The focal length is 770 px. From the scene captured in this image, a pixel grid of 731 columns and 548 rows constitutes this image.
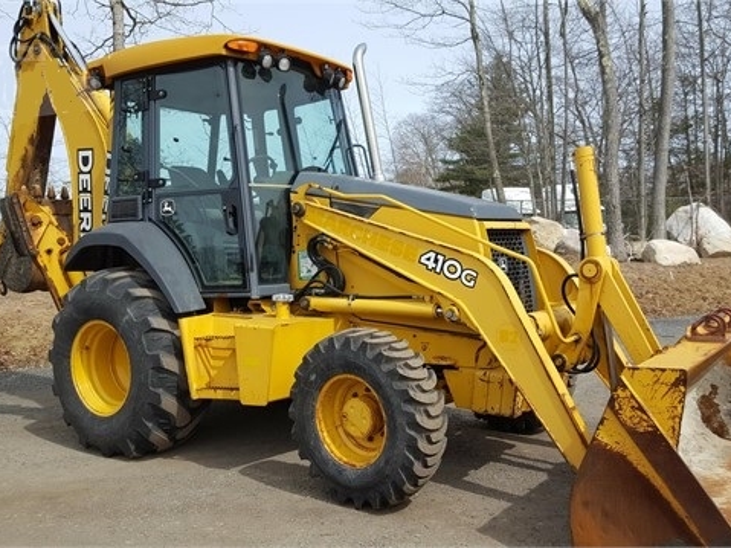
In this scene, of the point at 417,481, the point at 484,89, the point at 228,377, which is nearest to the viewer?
the point at 417,481

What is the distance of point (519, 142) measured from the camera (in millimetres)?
33464

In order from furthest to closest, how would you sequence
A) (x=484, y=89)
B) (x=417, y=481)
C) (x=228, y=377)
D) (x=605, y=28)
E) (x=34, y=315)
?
(x=484, y=89) → (x=605, y=28) → (x=34, y=315) → (x=228, y=377) → (x=417, y=481)

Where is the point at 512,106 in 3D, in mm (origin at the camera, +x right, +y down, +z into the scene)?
(6029, -6906, 31283)

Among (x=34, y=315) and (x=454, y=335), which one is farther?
(x=34, y=315)

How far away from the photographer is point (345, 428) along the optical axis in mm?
4450

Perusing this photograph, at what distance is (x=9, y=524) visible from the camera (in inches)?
170

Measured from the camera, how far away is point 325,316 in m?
5.02

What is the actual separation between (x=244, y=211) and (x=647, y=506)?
3.09m

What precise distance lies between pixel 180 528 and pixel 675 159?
36.8m

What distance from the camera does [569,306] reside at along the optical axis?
16.0ft

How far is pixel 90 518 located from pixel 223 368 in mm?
1230

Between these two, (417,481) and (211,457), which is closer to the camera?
(417,481)

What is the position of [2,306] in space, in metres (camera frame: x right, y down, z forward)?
(-5.39, 0.48, 11.71)

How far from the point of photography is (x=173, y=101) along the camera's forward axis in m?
5.52

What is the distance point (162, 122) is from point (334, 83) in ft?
4.31

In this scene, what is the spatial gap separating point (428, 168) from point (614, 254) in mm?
28600

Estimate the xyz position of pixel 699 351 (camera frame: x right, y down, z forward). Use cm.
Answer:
(177, 41, 397)

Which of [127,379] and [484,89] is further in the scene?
[484,89]

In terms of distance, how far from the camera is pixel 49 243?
21.8ft

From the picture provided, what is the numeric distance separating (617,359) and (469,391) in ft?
2.88

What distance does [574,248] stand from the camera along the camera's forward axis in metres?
15.9

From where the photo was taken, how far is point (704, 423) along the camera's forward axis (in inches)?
175
